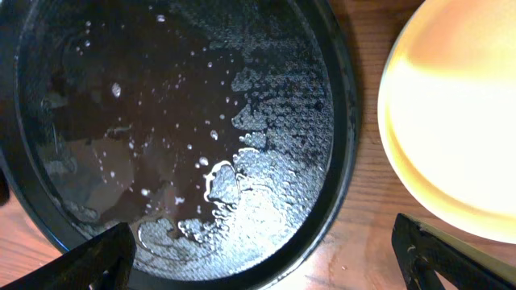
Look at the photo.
- Is the tray seen at (161, 105) higher or lower than the gripper's aim point in the wrist camera, and by what distance (mm)?
= up: 5
- Which direction and how far sideways to align the fingertips with the plate seen at (459, 113) (mm)?
= right: 144
- How much do the fingers need to go left or right to get in line with the tray seen at (161, 105) (mm)?
= left: 86
- on the wrist cam picture how far up or down is the plate seen at (459, 113) from where the fingers aim
Give it in mm.
= up: 15
- Tell me how far into the scene the tray seen at (161, 105) sits, measured from the camera. Give it in mm. Just the number.
= 237
